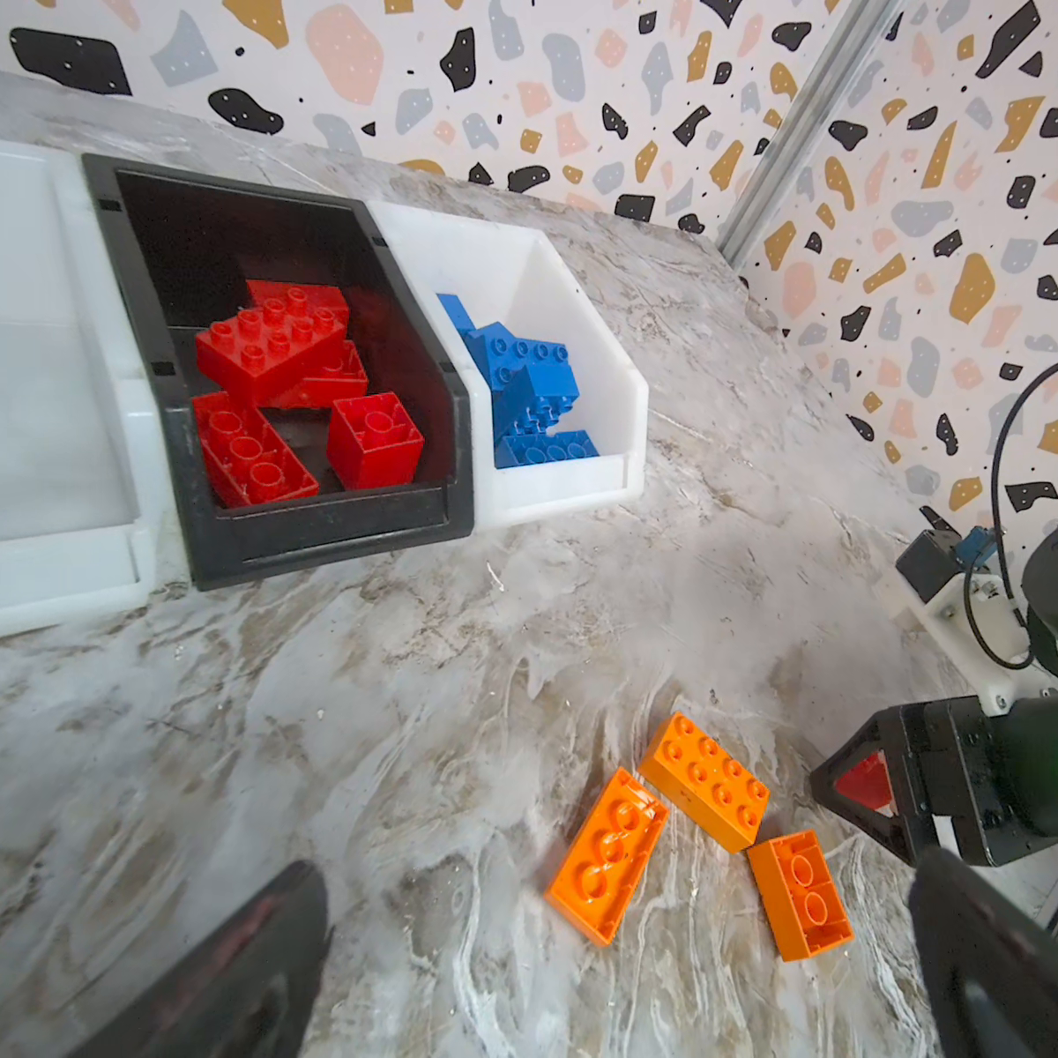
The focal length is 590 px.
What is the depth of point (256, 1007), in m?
0.075
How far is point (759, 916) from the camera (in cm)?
29.5
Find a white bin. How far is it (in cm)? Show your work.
Pixel: (489, 262)
Edges: (482, 220), (579, 509)
Size in the image = √((579 - 482)² + (509 - 220)²) = 305 px
True size ≈ 18.8 cm
Depth = focal length × true size / size in the image = 590 × 18.8 / 305 = 36.4 cm
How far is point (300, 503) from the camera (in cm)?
25.1
